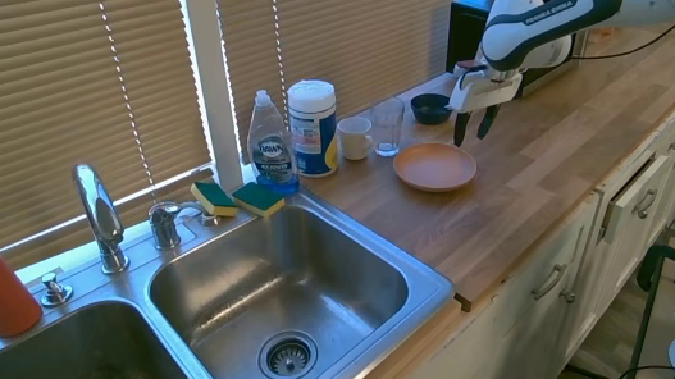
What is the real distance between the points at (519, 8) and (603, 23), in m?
0.215
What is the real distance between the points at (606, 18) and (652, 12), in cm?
6.1
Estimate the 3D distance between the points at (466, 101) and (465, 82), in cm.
4.1
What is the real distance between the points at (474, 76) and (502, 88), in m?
0.108
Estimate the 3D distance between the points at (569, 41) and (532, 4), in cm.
9.8
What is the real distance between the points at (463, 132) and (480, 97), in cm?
8.6
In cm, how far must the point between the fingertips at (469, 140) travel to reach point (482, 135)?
4.0
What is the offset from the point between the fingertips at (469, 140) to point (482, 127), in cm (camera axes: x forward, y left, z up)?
1.4, -3.3, 3.0
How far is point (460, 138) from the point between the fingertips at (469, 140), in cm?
5.5
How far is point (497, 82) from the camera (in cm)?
106.7
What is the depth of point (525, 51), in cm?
88.0
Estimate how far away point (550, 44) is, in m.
0.923
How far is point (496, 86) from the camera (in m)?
1.098
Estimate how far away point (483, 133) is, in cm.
118.6
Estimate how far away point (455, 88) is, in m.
1.048
